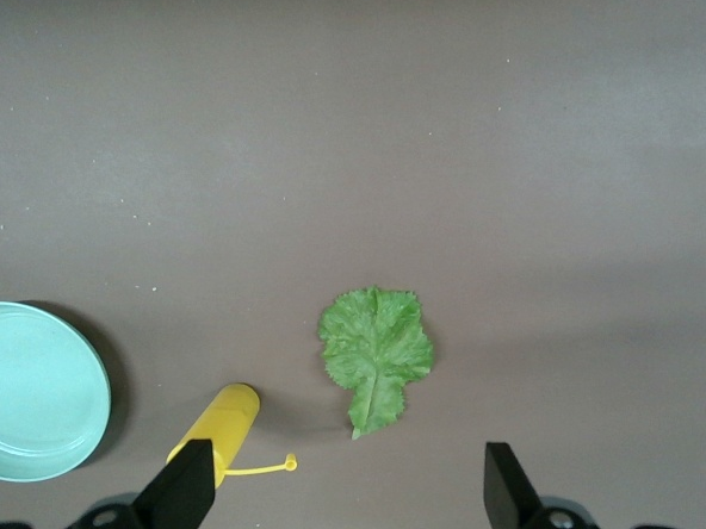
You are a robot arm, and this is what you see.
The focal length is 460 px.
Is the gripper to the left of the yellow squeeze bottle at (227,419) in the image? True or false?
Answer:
false
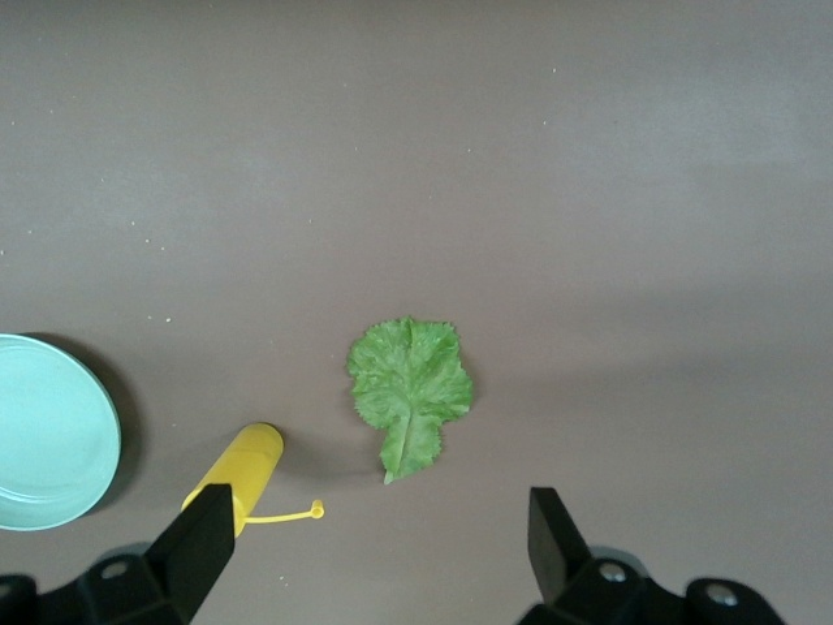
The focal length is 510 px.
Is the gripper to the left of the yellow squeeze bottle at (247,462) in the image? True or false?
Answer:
false
